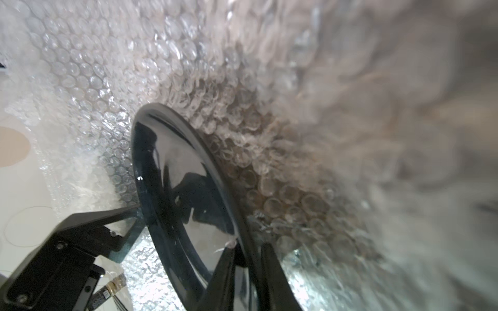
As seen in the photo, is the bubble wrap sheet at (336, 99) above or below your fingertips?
above

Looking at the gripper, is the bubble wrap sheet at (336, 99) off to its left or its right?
right

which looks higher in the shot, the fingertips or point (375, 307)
the fingertips

